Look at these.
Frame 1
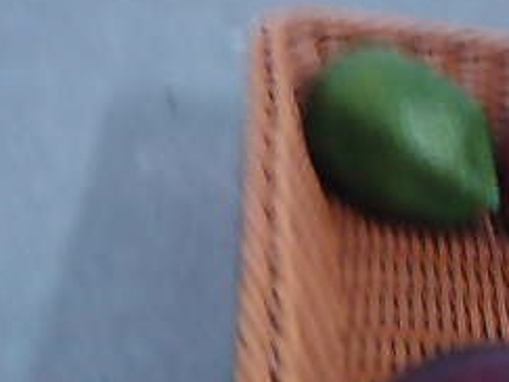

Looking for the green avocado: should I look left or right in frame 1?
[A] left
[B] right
[B] right
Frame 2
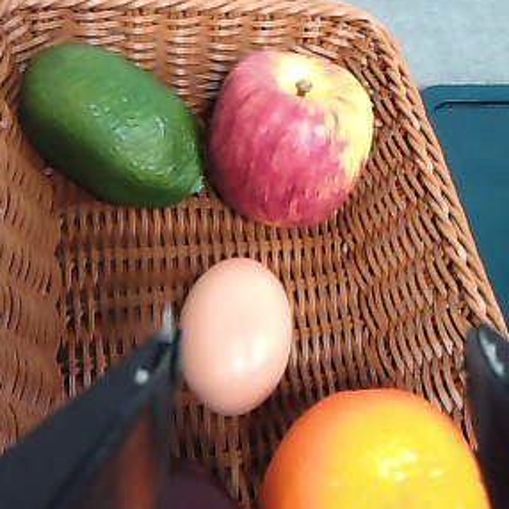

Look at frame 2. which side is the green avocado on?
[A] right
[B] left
[B] left
